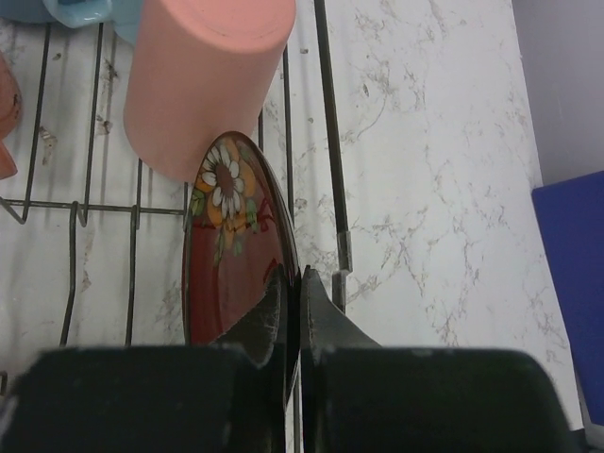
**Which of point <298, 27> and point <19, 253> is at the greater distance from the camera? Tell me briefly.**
Probably point <298, 27>.

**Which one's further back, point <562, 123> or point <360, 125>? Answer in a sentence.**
Point <562, 123> is farther.

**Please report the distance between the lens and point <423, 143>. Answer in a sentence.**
Its depth is about 16 in.

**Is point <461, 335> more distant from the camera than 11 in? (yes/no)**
yes

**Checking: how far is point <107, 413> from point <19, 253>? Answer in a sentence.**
They're about 10 in apart.

